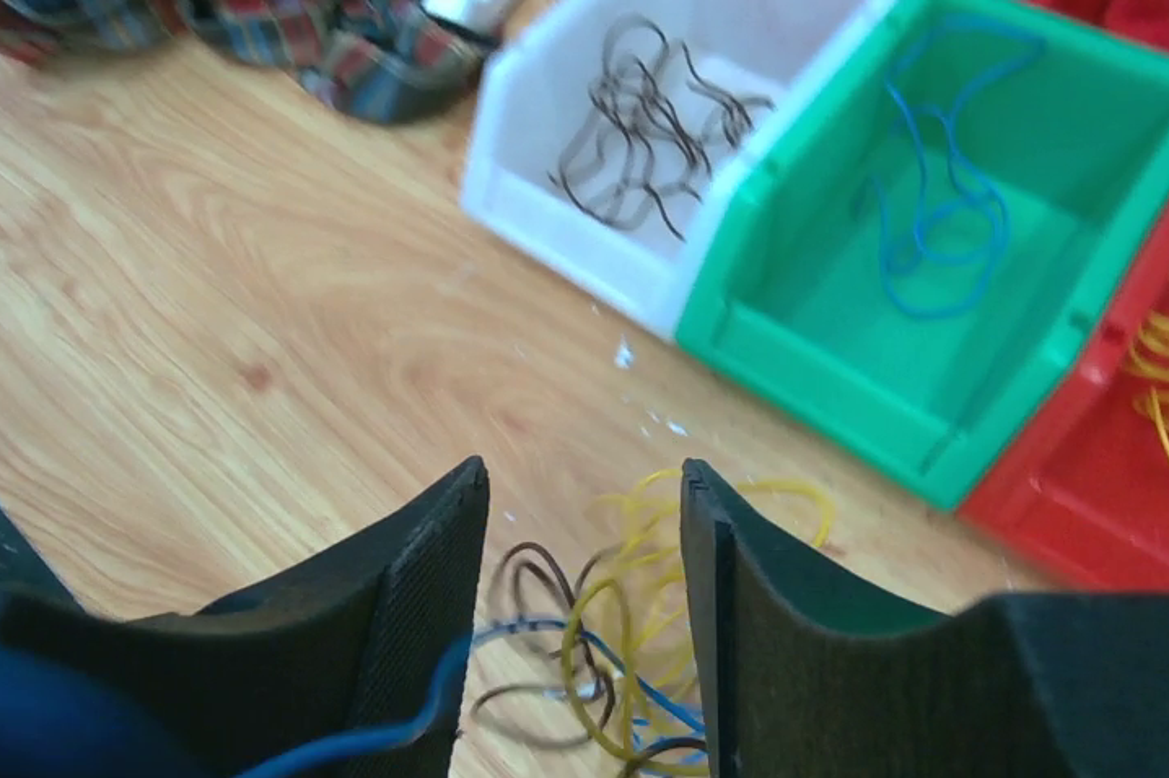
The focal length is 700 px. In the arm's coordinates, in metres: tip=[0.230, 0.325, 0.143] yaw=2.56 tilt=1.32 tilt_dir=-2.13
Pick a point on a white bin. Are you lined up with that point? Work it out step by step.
White bin: at (770, 44)
Where the gripper would land if it went straight down: (634, 592)
Offset right in the picture ~ 0.075 m
Offset up in the picture ~ 0.265 m
Picture right, in the arm's axes = (cos(yaw), sin(yaw)) = (cos(2.56), sin(2.56)) = (-0.836, 0.549)
Picture up, in the arm's axes = (-sin(yaw), cos(yaw)) = (-0.549, -0.836)
Move = offset right * picture right + offset up * picture up = 0.075 * (-0.836, 0.549) + 0.265 * (-0.549, -0.836) = (-0.208, -0.180) m
Goal = tip + move = (0.230, 0.325) + (-0.208, -0.180) = (0.022, 0.145) m
Length of the move = sqrt((-0.208)**2 + (-0.180)**2) = 0.275 m
Lined up (within 0.02 m)? 0.275 >= 0.02, so no
